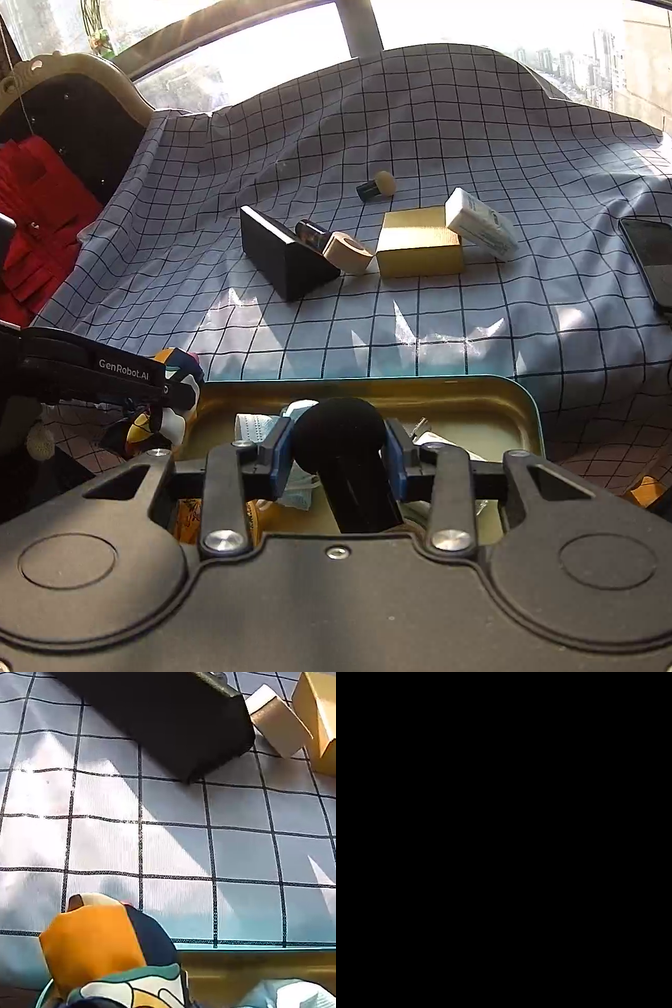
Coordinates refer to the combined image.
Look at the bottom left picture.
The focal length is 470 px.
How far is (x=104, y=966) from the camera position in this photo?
13.9 centimetres

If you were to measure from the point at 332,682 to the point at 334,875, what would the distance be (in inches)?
6.31

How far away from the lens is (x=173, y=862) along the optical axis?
0.258 meters

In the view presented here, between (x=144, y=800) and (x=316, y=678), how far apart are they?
173 millimetres

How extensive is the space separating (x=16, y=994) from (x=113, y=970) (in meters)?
0.119

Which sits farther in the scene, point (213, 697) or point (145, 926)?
point (213, 697)

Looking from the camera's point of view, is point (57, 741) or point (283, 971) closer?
point (283, 971)

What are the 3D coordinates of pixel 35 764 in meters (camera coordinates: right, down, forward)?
(-0.080, -0.048, 0.281)

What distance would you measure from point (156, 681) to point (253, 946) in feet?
0.541

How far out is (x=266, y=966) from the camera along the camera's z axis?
9.29 inches

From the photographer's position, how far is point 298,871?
0.269 m

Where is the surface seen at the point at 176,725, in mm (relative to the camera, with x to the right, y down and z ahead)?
(5, -69, 279)

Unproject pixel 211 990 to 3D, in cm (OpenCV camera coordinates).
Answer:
(2.3, 7.6, 23.2)

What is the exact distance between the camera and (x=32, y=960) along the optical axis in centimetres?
22.5

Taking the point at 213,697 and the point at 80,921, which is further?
the point at 213,697

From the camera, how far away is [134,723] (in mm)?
299

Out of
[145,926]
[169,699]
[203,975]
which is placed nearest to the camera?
[145,926]

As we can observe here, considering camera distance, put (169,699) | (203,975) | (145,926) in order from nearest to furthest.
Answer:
(145,926)
(203,975)
(169,699)

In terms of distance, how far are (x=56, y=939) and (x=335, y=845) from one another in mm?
197

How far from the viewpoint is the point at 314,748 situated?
0.318m

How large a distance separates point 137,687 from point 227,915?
15.2cm

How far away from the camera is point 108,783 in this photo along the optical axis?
0.282 meters

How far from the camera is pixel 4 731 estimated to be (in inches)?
11.61
